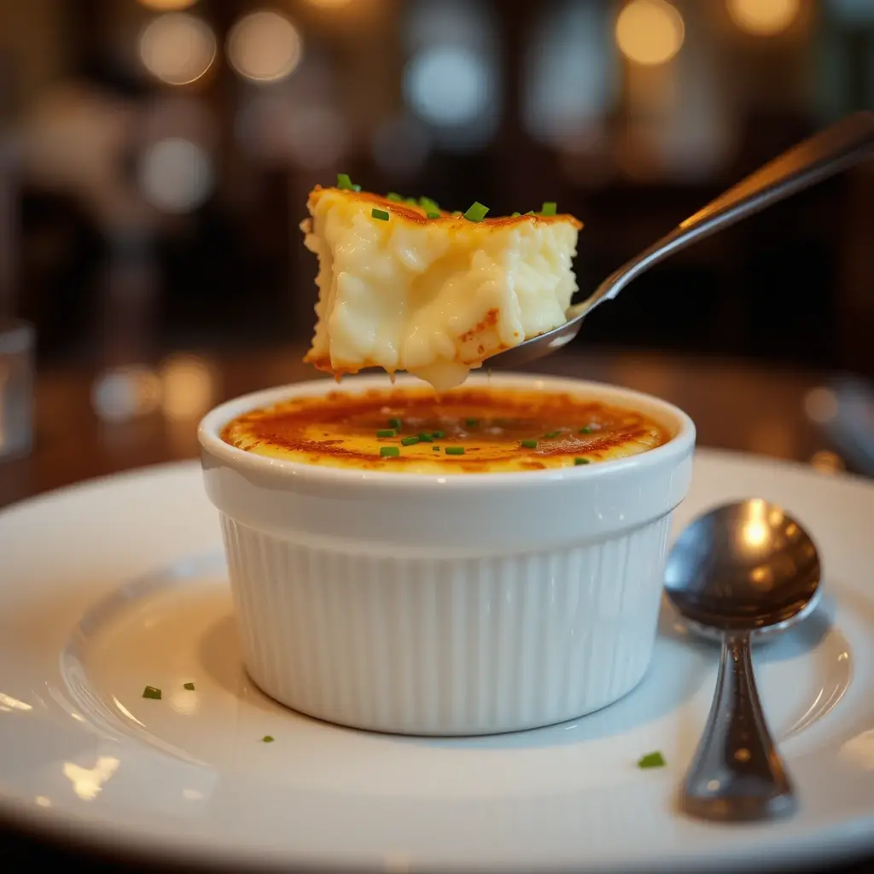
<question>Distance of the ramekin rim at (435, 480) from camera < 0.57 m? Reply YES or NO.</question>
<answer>YES.</answer>
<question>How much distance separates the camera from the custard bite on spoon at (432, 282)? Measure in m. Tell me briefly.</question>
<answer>About 0.294 m.</answer>
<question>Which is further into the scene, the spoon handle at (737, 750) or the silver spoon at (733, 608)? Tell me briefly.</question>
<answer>The farther one is the silver spoon.</answer>
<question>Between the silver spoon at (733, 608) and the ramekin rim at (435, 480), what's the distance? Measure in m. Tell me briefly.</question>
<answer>I'd say 0.086 m.</answer>
